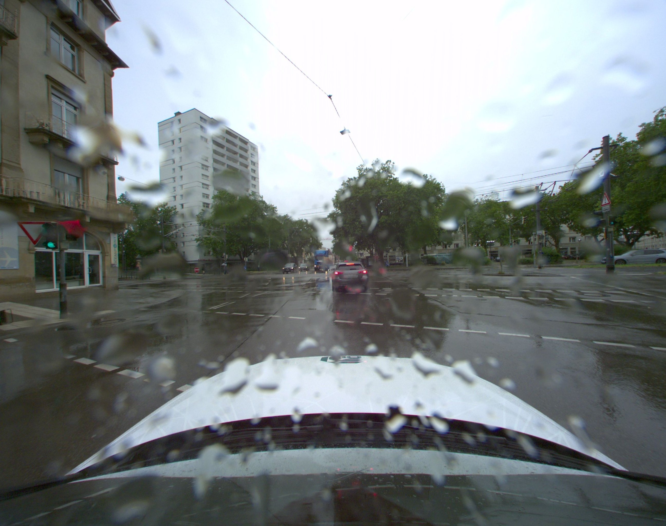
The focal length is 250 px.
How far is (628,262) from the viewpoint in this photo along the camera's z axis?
81.6 ft

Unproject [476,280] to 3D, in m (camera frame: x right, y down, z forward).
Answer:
(7.94, 1.07, 14.23)

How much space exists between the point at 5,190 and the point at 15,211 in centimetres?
90

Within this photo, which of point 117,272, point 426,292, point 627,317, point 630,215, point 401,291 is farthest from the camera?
point 630,215

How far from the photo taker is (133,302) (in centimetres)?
1154

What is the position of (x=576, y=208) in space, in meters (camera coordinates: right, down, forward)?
(50.64, -11.07, 52.74)

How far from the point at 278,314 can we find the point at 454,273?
16.5m

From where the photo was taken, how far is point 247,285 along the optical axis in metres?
37.5

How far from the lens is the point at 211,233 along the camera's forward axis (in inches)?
2575

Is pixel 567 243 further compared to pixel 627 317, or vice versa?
pixel 567 243

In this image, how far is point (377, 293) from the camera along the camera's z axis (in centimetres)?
1087

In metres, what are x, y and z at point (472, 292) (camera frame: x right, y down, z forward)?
(5.38, 1.24, 9.96)

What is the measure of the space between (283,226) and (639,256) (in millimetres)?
61770

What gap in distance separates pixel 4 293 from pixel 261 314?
1294 centimetres

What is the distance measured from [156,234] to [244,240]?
23.5 metres

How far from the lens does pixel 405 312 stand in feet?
22.8

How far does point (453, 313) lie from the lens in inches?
260

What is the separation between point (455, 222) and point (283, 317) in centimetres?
6787

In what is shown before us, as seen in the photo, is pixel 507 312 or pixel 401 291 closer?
pixel 507 312

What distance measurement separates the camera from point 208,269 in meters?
30.7

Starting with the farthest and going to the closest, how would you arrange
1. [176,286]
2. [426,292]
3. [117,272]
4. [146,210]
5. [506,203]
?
[146,210], [506,203], [176,286], [117,272], [426,292]

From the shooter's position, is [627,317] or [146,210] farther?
[146,210]

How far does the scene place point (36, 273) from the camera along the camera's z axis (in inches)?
479
